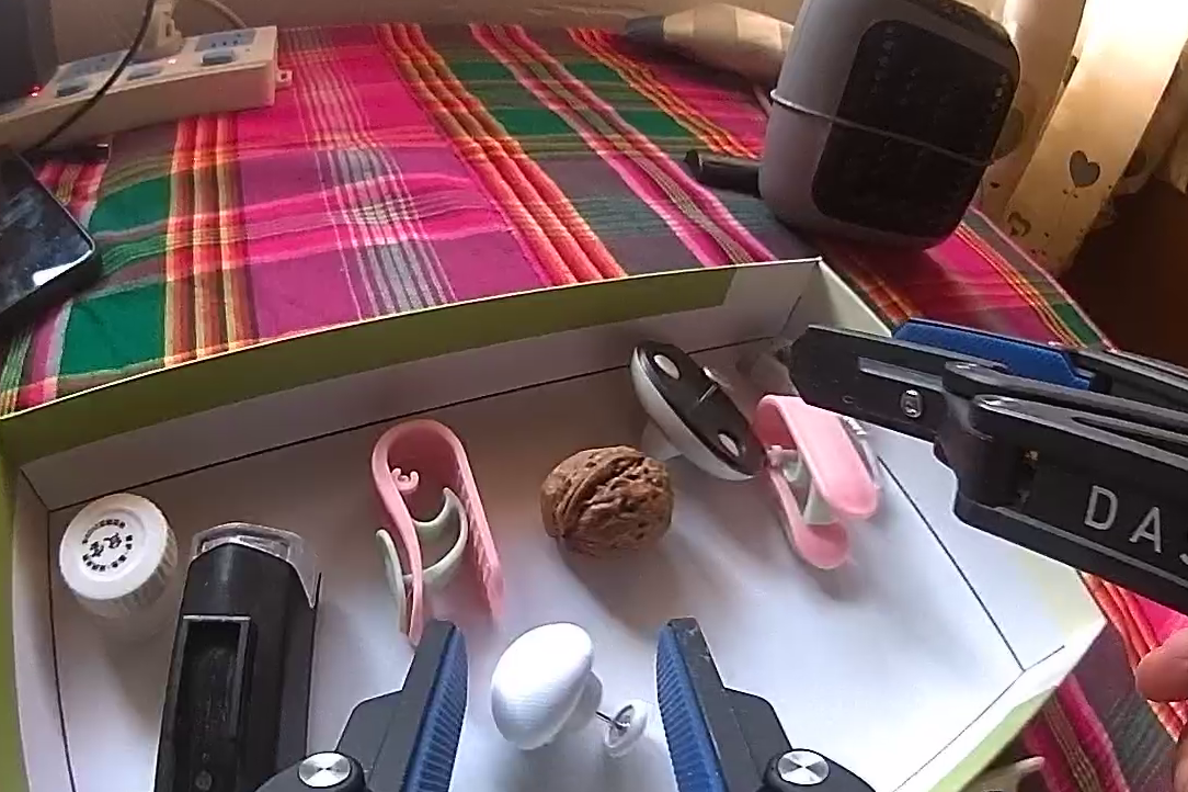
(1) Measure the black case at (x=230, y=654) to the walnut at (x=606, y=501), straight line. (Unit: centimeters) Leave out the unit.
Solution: 8.2
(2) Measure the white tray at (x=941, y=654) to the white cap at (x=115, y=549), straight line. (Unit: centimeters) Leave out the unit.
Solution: 20.5
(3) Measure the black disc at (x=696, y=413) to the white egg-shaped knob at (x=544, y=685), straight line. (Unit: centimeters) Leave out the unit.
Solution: 8.1
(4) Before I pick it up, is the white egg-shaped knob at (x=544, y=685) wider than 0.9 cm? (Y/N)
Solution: Y
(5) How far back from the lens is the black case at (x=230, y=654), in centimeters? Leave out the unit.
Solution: 10.8
